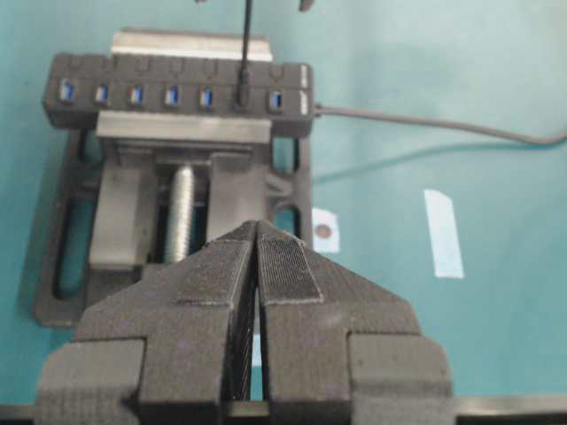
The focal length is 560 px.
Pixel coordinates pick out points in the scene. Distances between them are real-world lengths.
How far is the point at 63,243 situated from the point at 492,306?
0.872ft

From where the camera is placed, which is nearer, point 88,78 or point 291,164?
point 88,78

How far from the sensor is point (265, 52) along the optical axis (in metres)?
0.358

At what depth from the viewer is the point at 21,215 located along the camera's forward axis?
35.2 centimetres

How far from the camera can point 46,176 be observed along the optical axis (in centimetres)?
36.7

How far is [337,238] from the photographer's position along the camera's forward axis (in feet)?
1.190

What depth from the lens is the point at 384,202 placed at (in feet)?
1.243

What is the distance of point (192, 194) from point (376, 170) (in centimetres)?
13.4

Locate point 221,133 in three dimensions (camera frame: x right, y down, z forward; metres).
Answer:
(-0.030, -0.044, 0.327)

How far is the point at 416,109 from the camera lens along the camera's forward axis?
420 mm

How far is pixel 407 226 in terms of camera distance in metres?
0.372

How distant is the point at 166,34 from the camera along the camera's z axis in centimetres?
36.1

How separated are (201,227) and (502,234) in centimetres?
19.9

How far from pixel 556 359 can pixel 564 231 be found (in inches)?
3.57

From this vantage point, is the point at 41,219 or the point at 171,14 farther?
the point at 171,14

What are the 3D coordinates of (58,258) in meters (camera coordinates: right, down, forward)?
(-0.126, 0.029, 0.332)

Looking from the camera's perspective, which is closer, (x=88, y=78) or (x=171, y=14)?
(x=88, y=78)

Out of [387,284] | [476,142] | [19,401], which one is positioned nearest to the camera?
[19,401]

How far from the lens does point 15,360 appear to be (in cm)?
31.0

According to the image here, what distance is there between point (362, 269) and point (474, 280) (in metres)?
0.072

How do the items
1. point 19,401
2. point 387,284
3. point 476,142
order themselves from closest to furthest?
point 19,401 < point 387,284 < point 476,142

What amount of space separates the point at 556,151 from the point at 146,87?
0.296 m

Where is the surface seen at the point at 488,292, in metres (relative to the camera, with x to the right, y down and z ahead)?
(0.136, 0.053, 0.354)
